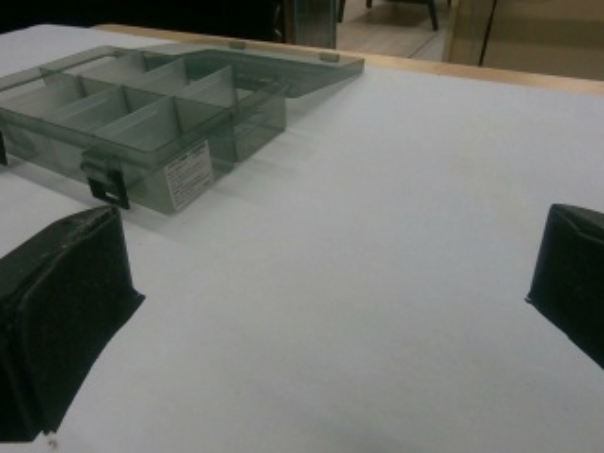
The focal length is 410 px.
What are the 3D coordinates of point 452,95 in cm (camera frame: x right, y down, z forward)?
(13.0, -11.4, 35.4)

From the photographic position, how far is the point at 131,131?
24.4cm

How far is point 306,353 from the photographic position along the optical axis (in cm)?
16.1

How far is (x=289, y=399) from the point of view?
146mm

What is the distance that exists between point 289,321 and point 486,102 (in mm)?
270

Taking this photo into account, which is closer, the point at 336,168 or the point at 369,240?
the point at 369,240

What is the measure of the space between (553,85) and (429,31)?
3.078 metres

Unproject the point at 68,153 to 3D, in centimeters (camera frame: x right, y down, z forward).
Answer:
(-14.2, -4.4, 24.8)

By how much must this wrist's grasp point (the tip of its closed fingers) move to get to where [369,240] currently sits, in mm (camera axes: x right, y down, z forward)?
(26, 1, 99)

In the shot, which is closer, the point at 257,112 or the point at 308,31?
the point at 257,112

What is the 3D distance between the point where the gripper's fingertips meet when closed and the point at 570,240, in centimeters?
5.5

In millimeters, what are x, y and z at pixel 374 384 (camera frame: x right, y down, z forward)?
(26, 57, 149)

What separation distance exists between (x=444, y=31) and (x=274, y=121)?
10.785 ft

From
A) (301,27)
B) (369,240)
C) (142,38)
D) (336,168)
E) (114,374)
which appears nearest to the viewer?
(114,374)

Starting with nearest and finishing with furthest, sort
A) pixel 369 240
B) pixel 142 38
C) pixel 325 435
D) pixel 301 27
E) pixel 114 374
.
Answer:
pixel 325 435 < pixel 114 374 < pixel 369 240 < pixel 142 38 < pixel 301 27

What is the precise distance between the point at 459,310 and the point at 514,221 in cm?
7.5

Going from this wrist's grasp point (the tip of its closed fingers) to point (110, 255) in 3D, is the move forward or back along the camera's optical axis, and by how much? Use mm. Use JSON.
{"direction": "back", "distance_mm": 30}

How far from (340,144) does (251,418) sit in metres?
0.202

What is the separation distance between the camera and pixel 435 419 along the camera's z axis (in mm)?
137

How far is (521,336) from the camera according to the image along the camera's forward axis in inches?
6.35

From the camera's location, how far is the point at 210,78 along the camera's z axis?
29.3cm

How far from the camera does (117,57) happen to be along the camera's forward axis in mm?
365

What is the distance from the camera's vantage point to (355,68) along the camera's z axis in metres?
0.401

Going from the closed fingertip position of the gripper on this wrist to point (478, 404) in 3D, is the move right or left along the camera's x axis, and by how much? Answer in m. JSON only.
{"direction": "right", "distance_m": 0.052}

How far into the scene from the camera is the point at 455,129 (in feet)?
0.997

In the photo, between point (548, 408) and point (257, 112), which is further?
point (257, 112)

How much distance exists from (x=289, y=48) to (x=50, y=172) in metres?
0.363
